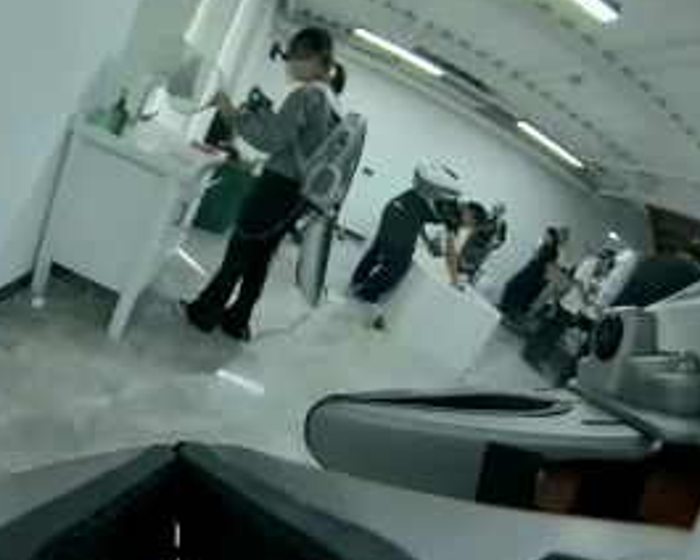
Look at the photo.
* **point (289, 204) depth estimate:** 6ft
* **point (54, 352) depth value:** 4ft
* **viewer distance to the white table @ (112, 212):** 4ft
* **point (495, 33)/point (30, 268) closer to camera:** Point (30, 268)
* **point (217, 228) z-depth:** 11ft
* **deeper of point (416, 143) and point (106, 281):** Point (416, 143)
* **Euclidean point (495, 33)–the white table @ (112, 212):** 15ft
